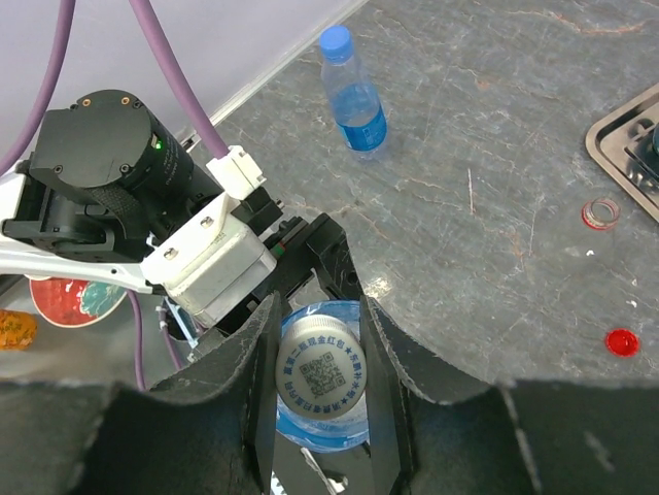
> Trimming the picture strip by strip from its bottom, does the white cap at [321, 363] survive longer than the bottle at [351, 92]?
No.
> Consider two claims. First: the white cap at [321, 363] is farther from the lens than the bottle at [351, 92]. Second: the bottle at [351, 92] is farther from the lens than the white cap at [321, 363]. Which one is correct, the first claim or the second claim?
The second claim.
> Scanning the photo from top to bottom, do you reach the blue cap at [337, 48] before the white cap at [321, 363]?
Yes.
